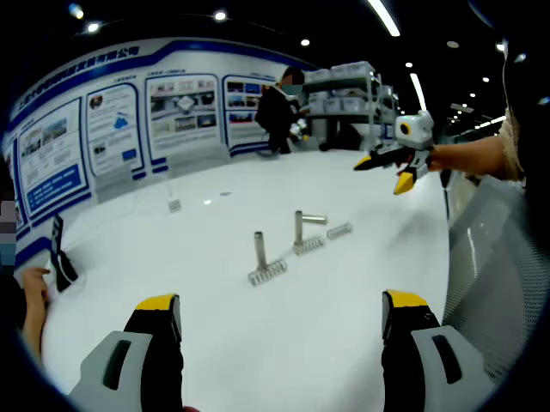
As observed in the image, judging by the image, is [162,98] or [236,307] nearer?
[236,307]

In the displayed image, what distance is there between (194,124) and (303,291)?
222.2 cm

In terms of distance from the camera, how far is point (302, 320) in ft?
0.54

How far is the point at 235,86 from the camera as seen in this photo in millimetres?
1977

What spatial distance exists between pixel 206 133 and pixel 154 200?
1.72m

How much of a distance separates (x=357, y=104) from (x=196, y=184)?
226.9 cm

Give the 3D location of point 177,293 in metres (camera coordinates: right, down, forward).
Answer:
(-0.133, 0.109, 0.197)

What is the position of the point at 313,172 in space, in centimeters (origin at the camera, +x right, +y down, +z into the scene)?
(15.1, -16.1, 76.1)

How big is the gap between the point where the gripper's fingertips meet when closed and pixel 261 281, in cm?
11.3

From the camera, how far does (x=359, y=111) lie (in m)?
1.96

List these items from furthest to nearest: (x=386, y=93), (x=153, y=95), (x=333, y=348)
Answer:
1. (x=386, y=93)
2. (x=153, y=95)
3. (x=333, y=348)

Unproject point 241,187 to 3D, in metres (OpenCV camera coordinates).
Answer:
(-0.125, -0.079, 0.617)

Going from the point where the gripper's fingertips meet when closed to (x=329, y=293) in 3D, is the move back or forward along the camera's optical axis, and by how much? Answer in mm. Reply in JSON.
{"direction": "forward", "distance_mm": 78}

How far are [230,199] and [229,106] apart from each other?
2.08 m

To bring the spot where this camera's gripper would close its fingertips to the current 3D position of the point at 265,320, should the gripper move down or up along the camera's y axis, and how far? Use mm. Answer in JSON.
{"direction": "down", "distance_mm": 57}

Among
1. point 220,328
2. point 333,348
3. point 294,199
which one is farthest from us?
point 294,199

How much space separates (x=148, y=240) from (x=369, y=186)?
652 mm

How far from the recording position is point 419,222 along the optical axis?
317 mm

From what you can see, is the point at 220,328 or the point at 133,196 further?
the point at 133,196

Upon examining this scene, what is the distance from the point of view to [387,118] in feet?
7.36

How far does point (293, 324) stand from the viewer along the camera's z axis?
16.0cm

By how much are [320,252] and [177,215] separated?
0.37m

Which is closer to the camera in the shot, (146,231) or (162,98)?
(146,231)

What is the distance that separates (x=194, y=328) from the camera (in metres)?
0.15

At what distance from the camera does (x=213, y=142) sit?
6.811ft

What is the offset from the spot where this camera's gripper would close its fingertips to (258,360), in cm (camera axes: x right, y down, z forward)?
(-2.1, 7.7, 0.7)

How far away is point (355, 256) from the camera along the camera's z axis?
25.2 cm
